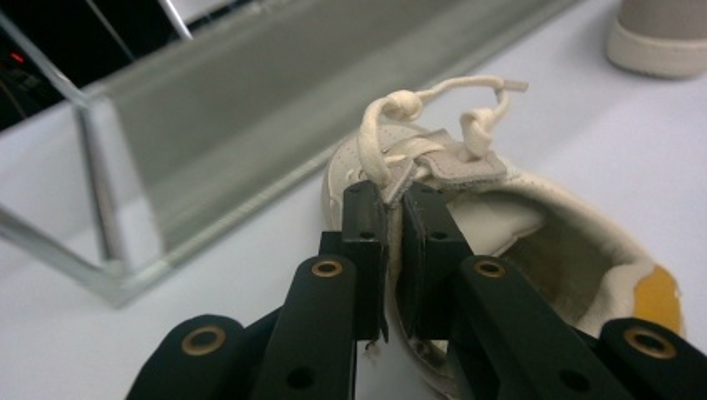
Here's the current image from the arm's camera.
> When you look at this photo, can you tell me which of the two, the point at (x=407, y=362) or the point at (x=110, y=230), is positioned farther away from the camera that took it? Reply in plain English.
Of the point at (x=407, y=362) and the point at (x=110, y=230), the one farther from the camera is the point at (x=110, y=230).
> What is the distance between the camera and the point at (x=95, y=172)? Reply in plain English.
The point at (x=95, y=172) sits 0.272 meters from the camera.
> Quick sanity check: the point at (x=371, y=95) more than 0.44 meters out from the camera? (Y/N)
N.
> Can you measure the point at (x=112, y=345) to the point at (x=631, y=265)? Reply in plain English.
Going straight from the point at (x=112, y=345) to the point at (x=631, y=265) covers 0.219 meters.
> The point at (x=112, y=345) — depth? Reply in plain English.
The point at (x=112, y=345) lies at roughly 0.181 meters from the camera.
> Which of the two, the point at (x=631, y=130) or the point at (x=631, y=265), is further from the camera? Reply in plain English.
Of the point at (x=631, y=130) and the point at (x=631, y=265), the more distant from the viewpoint is the point at (x=631, y=130).
